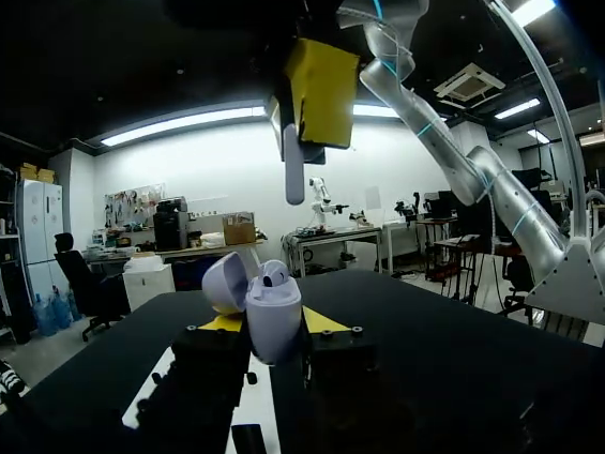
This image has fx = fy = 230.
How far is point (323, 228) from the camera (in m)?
2.558
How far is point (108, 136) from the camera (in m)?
2.443
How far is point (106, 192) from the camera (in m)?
2.936
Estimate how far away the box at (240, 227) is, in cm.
253.0
